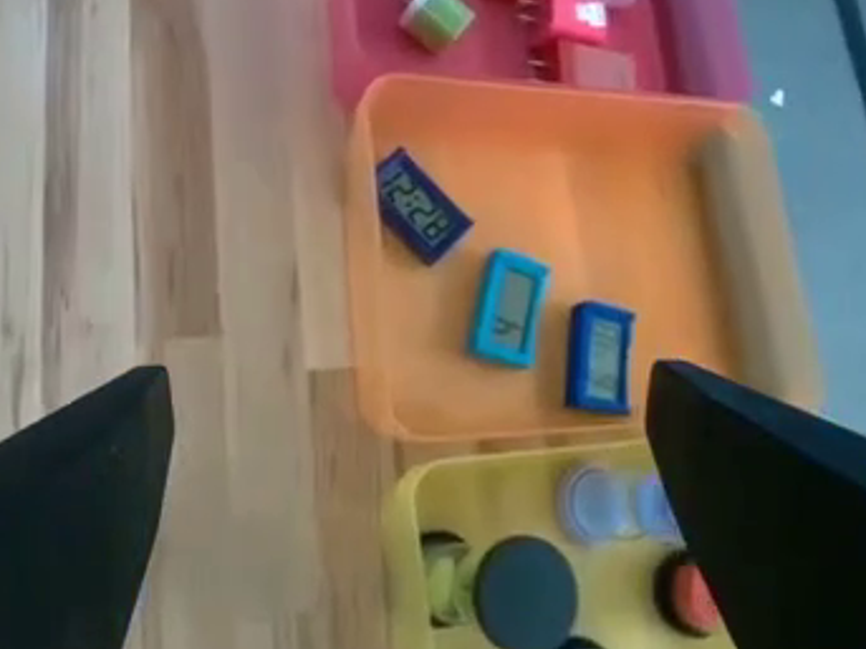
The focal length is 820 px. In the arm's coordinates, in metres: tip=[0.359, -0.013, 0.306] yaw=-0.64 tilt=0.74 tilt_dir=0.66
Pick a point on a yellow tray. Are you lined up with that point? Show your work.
Yellow tray: pixel (410, 534)
Spot straight below the gripper: (211, 502)
Offset right in the picture ≈ 0.085 m
Offset up in the picture ≈ -0.015 m
Picture right, in the arm's axes = (cos(yaw), sin(yaw)) = (cos(-0.64), sin(-0.64)) = (0.802, -0.597)
Picture up, in the arm's axes = (-sin(yaw), cos(yaw)) = (0.597, 0.802)
Move = offset right × picture right + offset up × picture up = 0.085 × (0.802, -0.597) + (-0.015) × (0.597, 0.802) = (0.059, -0.063) m
Target = tip + move = (0.359, -0.013) + (0.059, -0.063) = (0.418, -0.076) m
Distance to move = √(0.059² + (-0.063)²) = 0.086 m
Lined up (within 0.02 m)? 0.086 ≥ 0.02, so no
